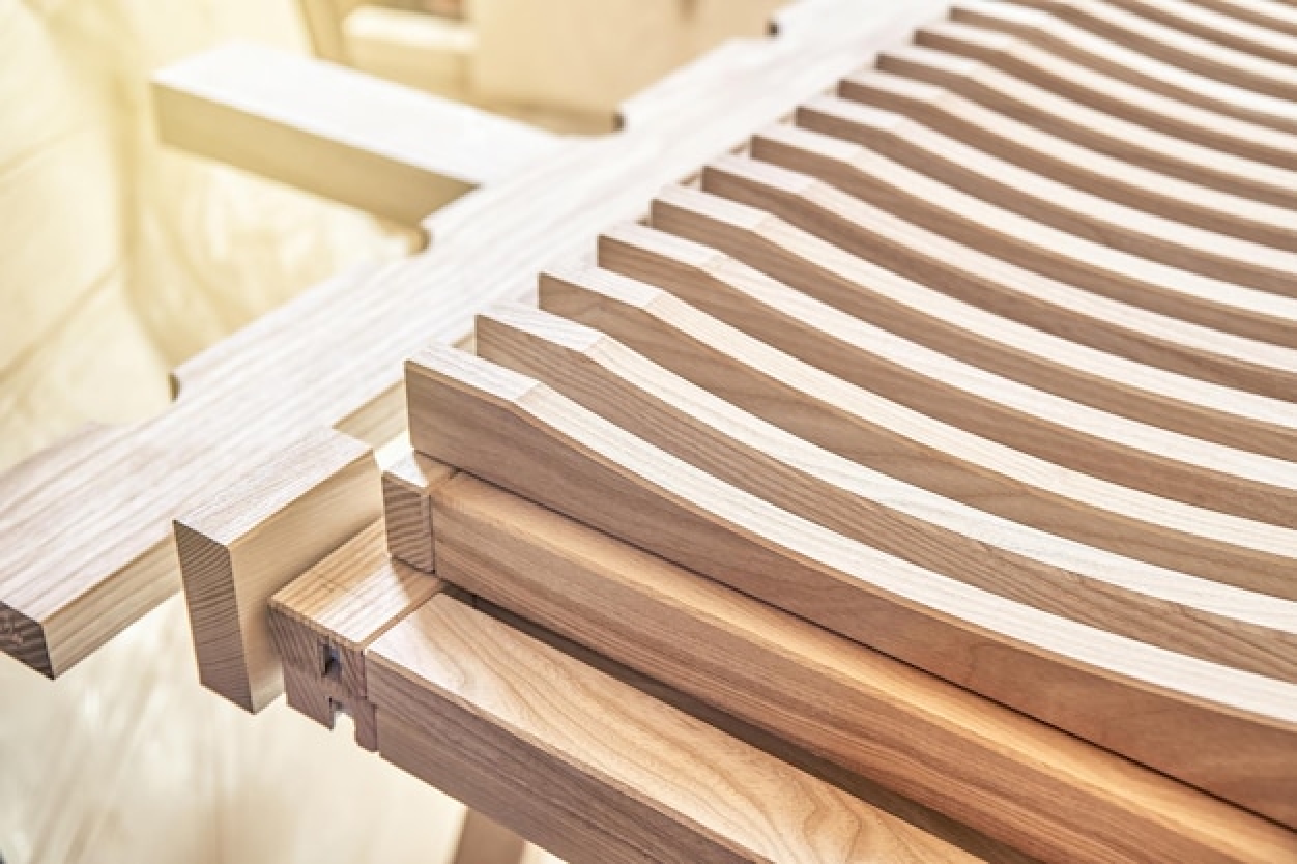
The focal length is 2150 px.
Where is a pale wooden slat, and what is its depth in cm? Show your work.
Location: (336, 131)
Edge pixels: (154, 94), (552, 152)
Size in pixels = sqrt((552 - 154)^2 + (152 - 94)^2) = 402 px
Real size: about 25.0 cm
Distance = focal length * real size / size in pixels = 2150 * 25.0 / 402 = 133.7 cm
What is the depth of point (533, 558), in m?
0.902
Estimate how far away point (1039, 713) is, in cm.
83.6
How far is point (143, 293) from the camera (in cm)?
155.8
